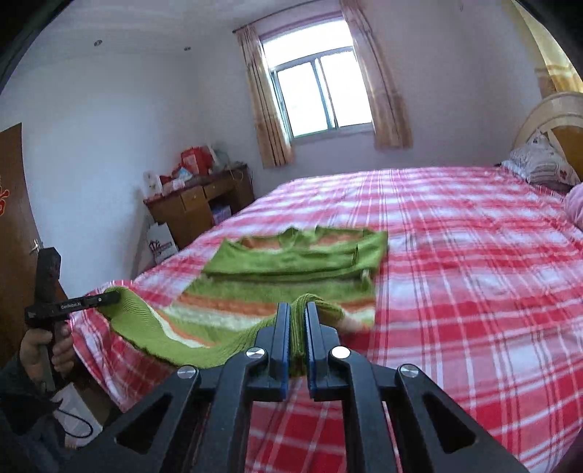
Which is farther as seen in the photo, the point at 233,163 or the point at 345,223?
the point at 233,163

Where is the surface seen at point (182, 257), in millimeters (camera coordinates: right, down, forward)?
(-354, 21, 656)

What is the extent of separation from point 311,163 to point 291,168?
0.783 feet

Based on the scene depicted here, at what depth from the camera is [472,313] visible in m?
0.223

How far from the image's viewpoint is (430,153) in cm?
169.6

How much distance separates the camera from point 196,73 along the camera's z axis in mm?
2093

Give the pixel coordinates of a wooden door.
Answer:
(11,218)

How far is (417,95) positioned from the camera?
1473 mm

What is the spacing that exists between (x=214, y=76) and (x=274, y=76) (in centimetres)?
83.0

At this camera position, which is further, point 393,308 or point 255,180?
point 255,180

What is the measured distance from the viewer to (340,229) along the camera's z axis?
0.549 meters

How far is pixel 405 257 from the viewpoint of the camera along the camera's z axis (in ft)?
1.309

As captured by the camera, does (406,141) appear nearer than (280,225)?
No

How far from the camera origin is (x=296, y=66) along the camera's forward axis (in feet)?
5.931

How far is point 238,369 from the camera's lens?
6.8 centimetres

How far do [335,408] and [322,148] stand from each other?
2296 millimetres

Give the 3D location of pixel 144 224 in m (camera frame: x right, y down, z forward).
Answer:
(-1.453, -0.254, 1.826)

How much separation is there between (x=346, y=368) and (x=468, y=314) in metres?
0.270
